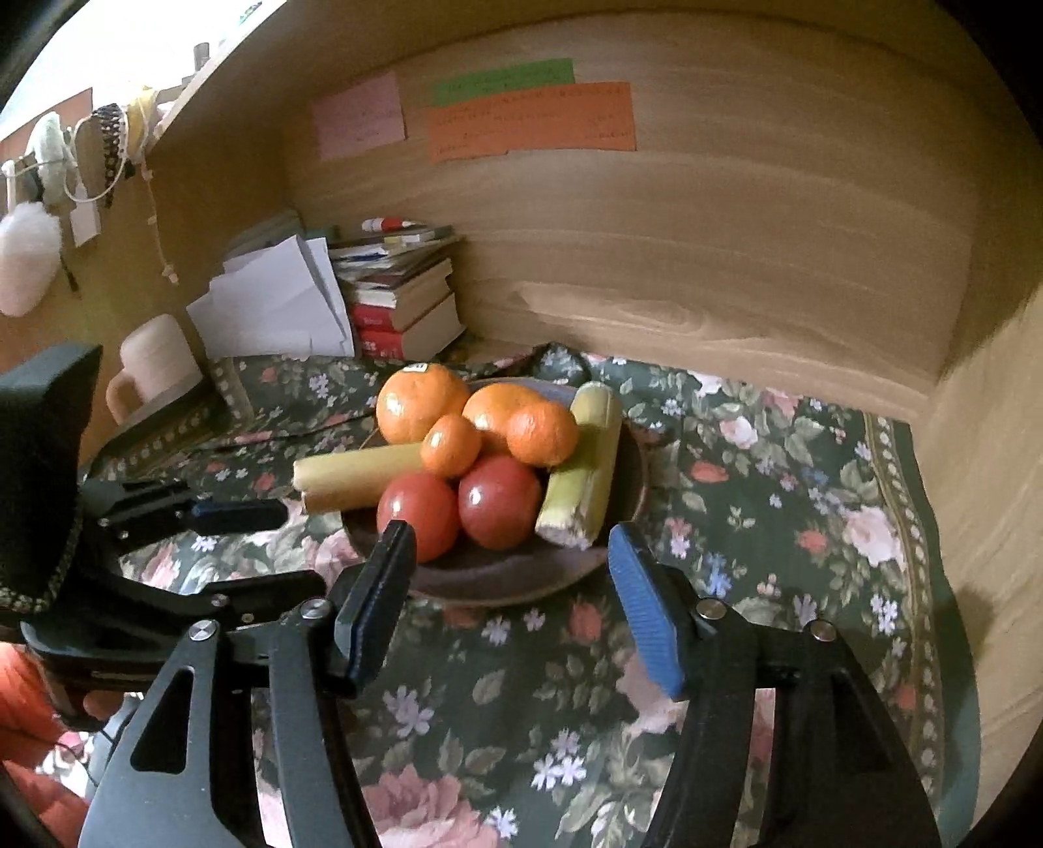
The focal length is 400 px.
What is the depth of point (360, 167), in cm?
37.7
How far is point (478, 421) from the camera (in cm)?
24.0
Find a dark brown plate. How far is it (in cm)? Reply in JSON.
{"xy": [472, 575], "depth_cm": 20.2}
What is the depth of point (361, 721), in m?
0.145
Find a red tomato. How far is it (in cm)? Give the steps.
Pixel: (418, 499)
Edges: (387, 486), (454, 540)
Apparent size = sqrt((454 - 387)^2 + (540 - 486)^2) = 86 px
Real size ≈ 4.5 cm
Depth = focal length * real size / apparent size = 400 * 4.5 / 86 = 20.9 cm
